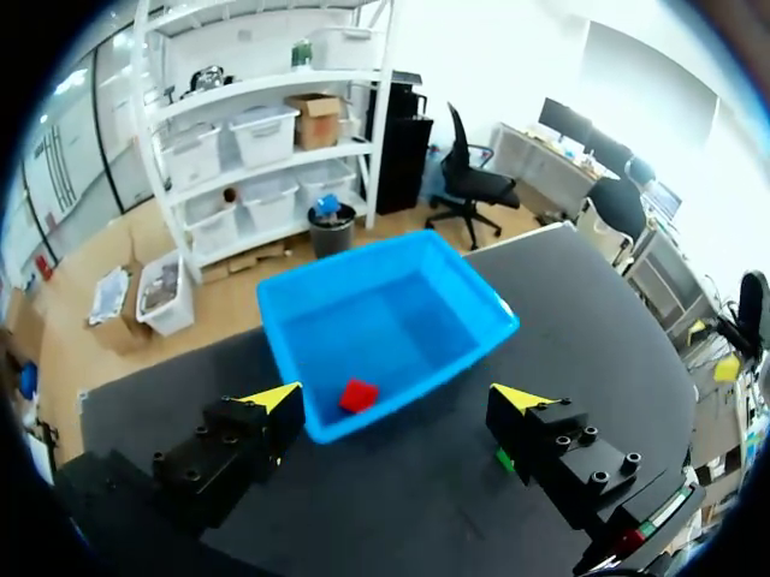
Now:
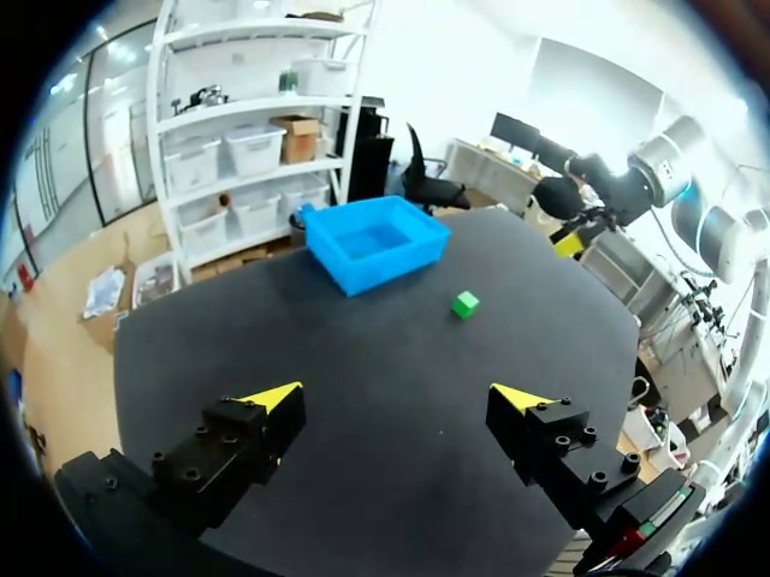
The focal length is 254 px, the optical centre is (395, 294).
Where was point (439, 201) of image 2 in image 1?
[485, 197]
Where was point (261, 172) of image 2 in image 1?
[273, 161]
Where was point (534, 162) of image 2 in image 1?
[588, 157]
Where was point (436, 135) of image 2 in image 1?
[480, 118]
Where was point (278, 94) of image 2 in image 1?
[290, 70]
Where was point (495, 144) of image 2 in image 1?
[544, 133]
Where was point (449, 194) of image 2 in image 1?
[496, 190]
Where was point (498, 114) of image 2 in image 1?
[547, 100]
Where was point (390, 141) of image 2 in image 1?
[428, 123]
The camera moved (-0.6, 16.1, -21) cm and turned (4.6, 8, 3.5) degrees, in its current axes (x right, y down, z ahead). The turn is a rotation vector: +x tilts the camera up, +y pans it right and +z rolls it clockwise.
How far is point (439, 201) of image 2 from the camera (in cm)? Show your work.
In image 1: (485, 197)
Lens distortion: too large to triangulate
Depth by eye ≈ 156.8 cm
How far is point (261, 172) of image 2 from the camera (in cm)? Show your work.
In image 1: (273, 161)
Lens distortion: too large to triangulate
Depth by eye ≈ 107.9 cm
